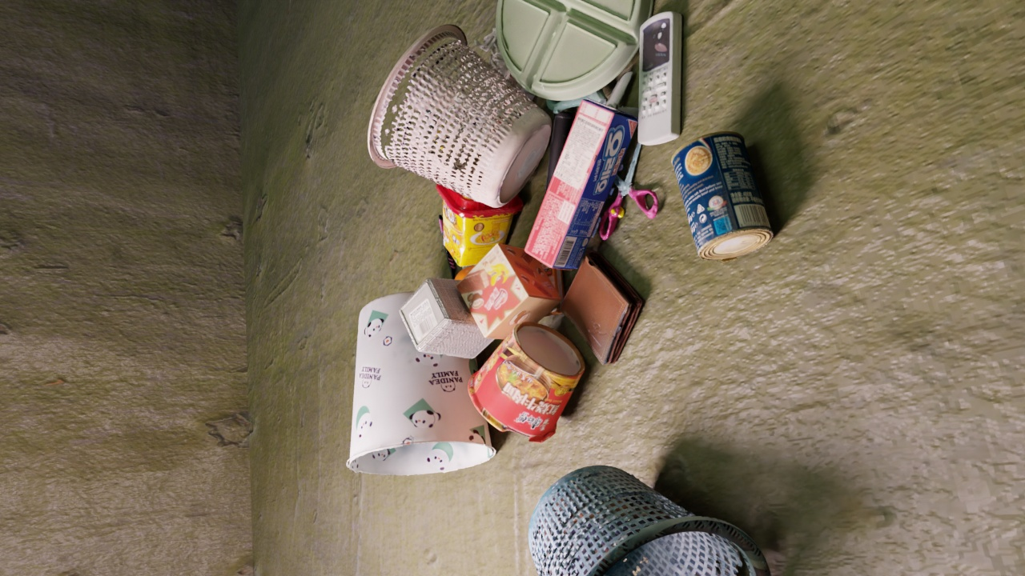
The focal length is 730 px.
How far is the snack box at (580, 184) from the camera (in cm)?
91.4
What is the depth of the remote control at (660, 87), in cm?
86.2
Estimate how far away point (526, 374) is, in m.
0.928
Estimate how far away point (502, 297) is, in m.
0.968
